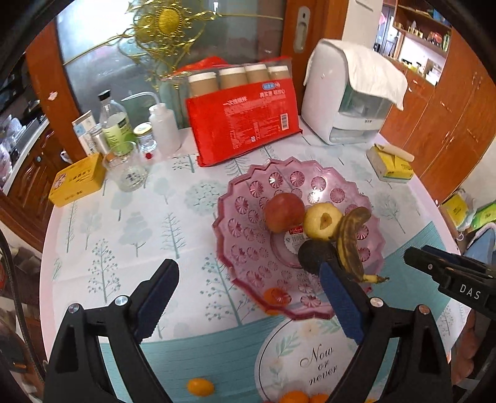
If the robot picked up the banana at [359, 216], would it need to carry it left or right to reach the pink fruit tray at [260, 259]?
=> left
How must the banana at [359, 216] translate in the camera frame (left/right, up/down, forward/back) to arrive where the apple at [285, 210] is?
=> 0.12 meters left; 0.01 meters up; 0.03 meters forward
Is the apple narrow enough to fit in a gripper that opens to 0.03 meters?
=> no
